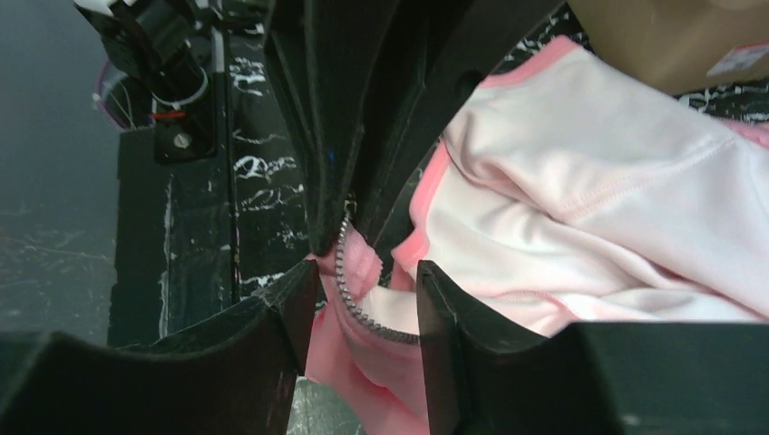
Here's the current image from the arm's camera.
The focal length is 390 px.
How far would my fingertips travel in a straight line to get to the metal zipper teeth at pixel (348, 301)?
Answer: 1.6 cm in a straight line.
